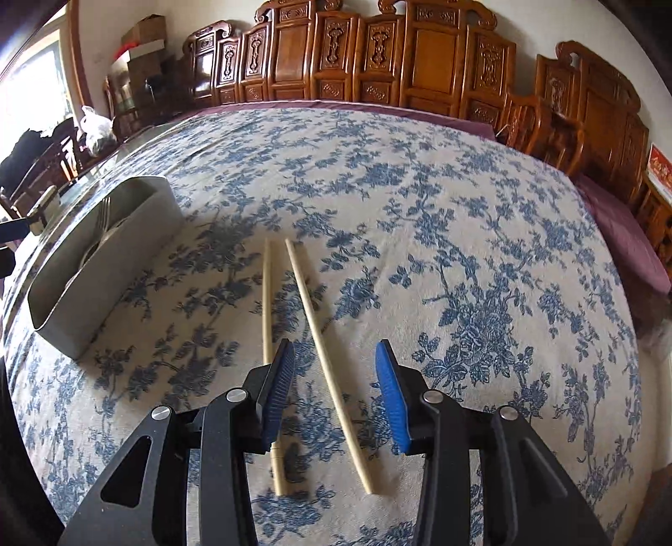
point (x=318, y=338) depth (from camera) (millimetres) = 159
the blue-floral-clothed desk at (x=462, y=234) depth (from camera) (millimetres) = 219
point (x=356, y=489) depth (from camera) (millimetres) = 104
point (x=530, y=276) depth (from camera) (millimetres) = 185
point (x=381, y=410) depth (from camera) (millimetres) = 132
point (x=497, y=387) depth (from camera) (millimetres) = 132
